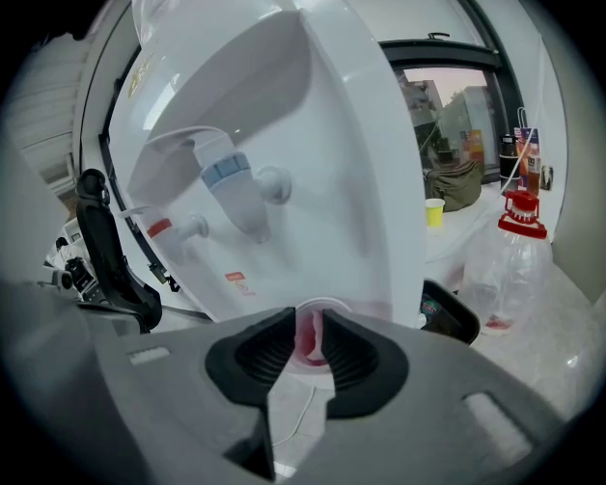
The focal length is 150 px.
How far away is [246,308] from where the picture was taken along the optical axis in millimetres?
201

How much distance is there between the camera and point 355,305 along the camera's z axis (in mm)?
139

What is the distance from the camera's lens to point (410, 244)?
0.072m

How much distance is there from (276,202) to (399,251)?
9.1 centimetres

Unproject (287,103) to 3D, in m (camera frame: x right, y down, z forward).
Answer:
(-0.010, -0.086, 0.069)

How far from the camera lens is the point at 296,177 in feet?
0.306

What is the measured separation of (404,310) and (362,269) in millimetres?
52

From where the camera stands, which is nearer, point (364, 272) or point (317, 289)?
point (364, 272)

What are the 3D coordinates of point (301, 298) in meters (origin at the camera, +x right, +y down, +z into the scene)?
(-0.002, 0.063, 0.158)

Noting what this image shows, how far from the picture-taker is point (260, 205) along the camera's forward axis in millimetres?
75

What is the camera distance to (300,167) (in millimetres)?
89

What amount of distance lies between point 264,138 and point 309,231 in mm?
75

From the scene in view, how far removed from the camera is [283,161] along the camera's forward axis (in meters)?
0.089

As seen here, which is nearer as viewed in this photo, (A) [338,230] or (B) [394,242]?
(B) [394,242]

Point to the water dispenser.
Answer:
[313,139]

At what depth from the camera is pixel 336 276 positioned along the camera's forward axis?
12.9cm

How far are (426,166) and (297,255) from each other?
27.95 inches

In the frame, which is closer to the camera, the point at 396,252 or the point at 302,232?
the point at 396,252
